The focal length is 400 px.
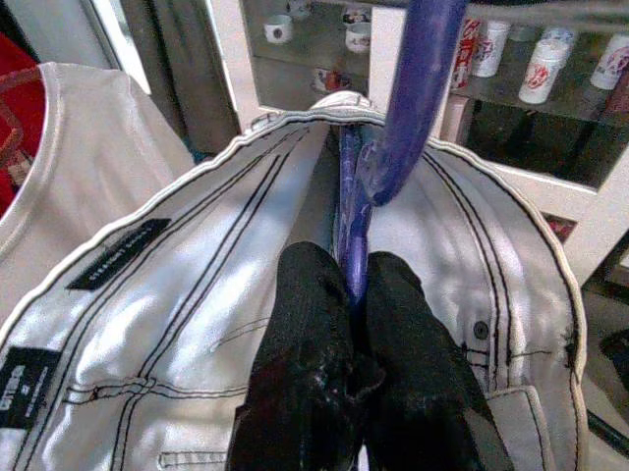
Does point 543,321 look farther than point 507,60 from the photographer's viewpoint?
No

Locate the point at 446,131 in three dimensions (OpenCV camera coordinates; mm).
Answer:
(235, -177, 714)

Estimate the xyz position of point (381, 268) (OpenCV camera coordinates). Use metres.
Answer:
(0.013, 0.007, 0.080)

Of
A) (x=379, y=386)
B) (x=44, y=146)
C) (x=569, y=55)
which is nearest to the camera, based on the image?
(x=379, y=386)

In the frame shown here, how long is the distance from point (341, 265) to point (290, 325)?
21mm

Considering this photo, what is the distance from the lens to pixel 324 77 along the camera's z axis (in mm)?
857

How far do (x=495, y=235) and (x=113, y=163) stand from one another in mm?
354

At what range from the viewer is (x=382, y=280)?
0.077 meters

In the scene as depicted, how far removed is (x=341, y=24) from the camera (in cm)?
80.1

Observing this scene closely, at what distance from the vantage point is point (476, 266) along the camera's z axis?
0.127 meters

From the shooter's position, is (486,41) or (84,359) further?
(486,41)

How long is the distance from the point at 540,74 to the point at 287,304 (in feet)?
2.311

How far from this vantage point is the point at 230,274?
0.467 feet

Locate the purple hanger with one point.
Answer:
[351,226]

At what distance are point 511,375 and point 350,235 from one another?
79 millimetres

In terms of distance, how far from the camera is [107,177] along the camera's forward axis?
0.363 meters

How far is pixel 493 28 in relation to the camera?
0.623 metres

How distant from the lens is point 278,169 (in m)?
0.124
